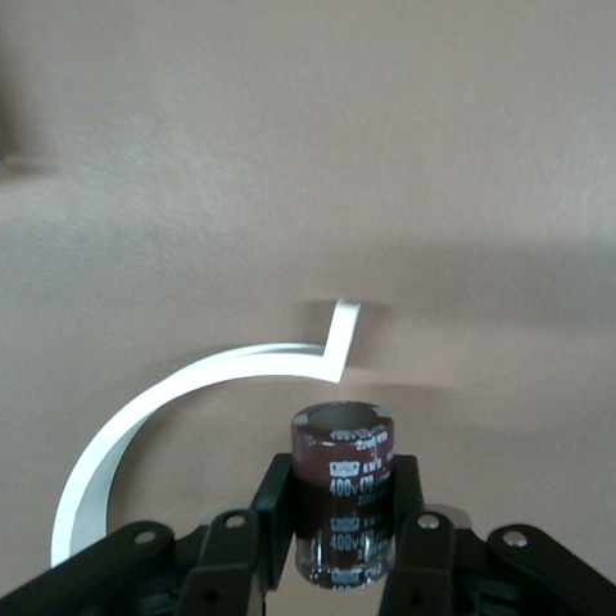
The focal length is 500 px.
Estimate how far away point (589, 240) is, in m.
0.182
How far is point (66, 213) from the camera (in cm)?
17.9
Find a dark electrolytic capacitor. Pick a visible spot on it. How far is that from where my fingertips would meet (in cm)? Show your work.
Where the fingertips would meet: pixel (343, 501), depth ≈ 16.4 cm
Dark electrolytic capacitor: pixel (340, 439), depth ≈ 13.1 cm
Forward = object depth − fingertip depth = 13.1 − 16.4 = -3.3 cm
Right of the fingertips ≈ 0.1 cm
Down from the fingertips ≈ -2.9 cm
Total distance = √(forward² + right² + down²) = √((-3.3)² + 0.1² + (-2.9)²) = 4.4 cm
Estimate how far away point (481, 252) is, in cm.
18.2
